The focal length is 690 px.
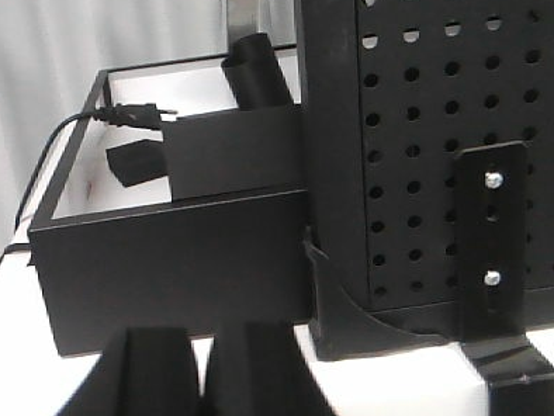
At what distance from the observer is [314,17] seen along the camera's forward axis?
269 millimetres

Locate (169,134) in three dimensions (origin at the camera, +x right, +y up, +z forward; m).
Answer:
(-0.053, 0.036, 0.337)

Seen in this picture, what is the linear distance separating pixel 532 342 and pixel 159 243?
0.178 meters

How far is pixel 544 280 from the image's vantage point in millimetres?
329

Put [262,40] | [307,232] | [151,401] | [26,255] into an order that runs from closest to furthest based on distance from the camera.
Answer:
1. [151,401]
2. [307,232]
3. [26,255]
4. [262,40]

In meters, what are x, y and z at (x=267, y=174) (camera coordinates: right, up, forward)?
(-0.005, 0.016, 0.337)

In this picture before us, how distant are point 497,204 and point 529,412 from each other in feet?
0.292

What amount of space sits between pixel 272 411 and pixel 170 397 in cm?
1.3

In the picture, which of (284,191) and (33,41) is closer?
(284,191)

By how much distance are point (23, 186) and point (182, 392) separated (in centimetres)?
97.4

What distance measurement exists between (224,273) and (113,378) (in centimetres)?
24.9

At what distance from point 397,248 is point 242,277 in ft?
0.254

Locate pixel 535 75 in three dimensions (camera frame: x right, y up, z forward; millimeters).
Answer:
(102, 53, 291)

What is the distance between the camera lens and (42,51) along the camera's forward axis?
980mm

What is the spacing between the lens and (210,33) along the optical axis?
0.995 meters

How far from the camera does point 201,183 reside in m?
0.333

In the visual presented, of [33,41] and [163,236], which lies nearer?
[163,236]

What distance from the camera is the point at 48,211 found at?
35.0 cm

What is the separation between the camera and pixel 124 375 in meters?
0.092

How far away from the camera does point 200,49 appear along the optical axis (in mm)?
1002

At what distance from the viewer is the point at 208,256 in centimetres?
33.5

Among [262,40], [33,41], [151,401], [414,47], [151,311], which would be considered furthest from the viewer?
[33,41]

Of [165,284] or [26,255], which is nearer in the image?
[165,284]
